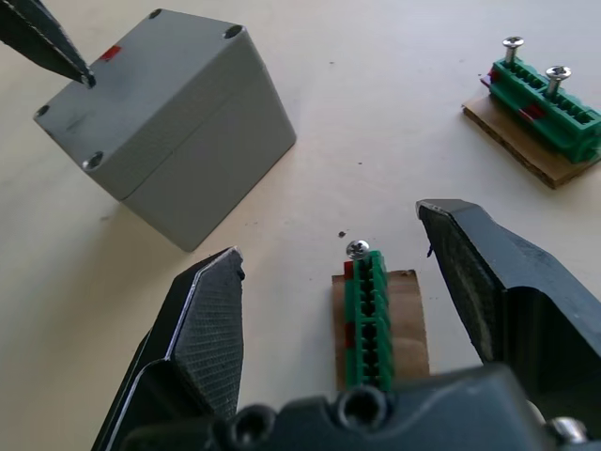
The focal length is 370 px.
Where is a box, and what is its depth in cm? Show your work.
Location: (161, 123)
Opposite edges: (105, 190), (252, 43)
Span in the image = sqrt((252 - 105)^2 + (190 - 43)^2) = 208 px
Actual span: about 7.7 cm
Distance from the camera = focal length * actual span / span in the image = 370 * 7.7 / 208 = 13.7 cm
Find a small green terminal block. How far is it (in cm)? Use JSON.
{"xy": [367, 305], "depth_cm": 11.3}
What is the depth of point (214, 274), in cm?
8.8
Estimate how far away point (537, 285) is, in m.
0.061
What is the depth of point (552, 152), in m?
0.139
